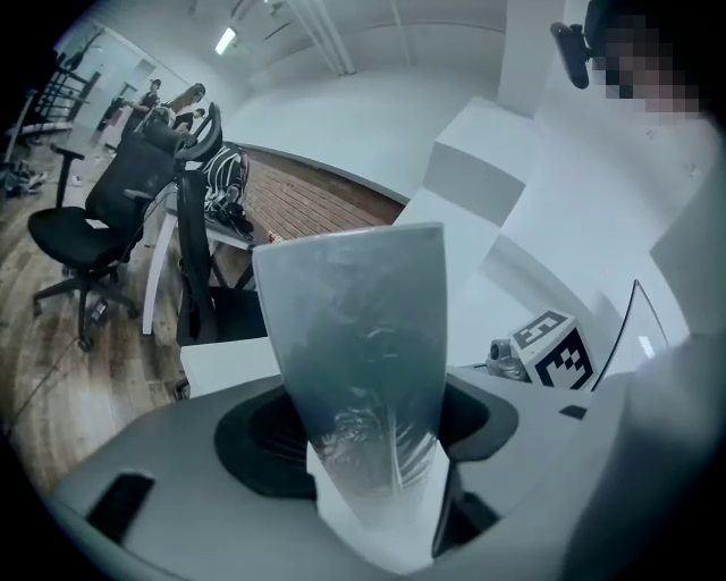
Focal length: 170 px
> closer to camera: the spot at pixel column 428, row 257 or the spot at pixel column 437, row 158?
the spot at pixel column 428, row 257
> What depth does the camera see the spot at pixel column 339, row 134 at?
roughly 40.7 in
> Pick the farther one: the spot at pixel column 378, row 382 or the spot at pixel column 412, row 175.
the spot at pixel column 412, row 175
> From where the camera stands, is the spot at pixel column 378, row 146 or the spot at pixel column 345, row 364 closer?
the spot at pixel column 345, row 364
